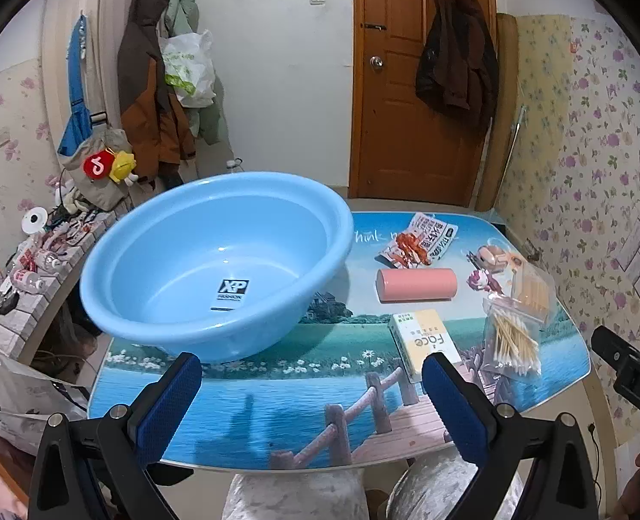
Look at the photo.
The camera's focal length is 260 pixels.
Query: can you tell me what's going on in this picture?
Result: a robot's grippers face a table with a big light blue basin, a pink cylindrical pack and several small packets on it, in a room with coats hanging by a wooden door.
Query: Compare the light blue basin @ (222, 262) with the picture-printed table @ (270, 399): which one is closer to the camera? Tell me briefly.
Result: The picture-printed table is the nearer one.
Query: How long would a straight line from the snack packet @ (420, 240) to the pink roll @ (417, 284) be in centimetres? Tell me briefly.
Result: About 12.1 cm.
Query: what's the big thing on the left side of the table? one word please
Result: basin
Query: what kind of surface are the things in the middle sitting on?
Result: they're on a table printed with a scene of blue water, flowers and a wooden walkway.
